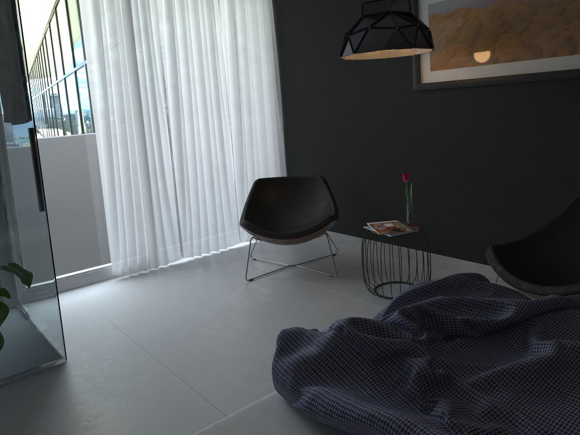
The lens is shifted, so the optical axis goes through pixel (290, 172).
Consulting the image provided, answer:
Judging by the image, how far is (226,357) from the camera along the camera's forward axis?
2.64m

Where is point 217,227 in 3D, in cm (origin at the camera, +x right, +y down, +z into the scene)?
(-66, 50, 457)

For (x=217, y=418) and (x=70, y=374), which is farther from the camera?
(x=70, y=374)

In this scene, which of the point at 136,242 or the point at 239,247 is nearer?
the point at 136,242

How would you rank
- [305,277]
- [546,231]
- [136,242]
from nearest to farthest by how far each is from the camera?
1. [546,231]
2. [305,277]
3. [136,242]

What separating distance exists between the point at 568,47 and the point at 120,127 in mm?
3170

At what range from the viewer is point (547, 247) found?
9.20 ft

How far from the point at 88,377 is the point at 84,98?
2.20m

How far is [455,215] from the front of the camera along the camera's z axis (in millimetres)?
3618

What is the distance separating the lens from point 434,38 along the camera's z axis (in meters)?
3.54

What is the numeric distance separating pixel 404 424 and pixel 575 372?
1.95 feet

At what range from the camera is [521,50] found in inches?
121

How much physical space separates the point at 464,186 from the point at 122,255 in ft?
8.90

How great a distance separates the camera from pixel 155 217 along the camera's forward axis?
4235 millimetres

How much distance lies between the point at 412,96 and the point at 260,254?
1.89m

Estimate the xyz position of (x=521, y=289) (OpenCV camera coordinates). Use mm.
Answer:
(1110, 561, 2400)

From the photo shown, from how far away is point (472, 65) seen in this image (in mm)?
3346

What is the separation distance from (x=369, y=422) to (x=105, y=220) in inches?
134

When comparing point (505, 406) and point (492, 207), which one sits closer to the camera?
point (505, 406)

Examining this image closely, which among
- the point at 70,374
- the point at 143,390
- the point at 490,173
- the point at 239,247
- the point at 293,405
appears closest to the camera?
the point at 293,405

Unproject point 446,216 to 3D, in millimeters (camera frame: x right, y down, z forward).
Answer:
(1147, 318, 3677)

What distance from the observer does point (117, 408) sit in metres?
2.25

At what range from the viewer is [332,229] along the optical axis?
4.65 metres
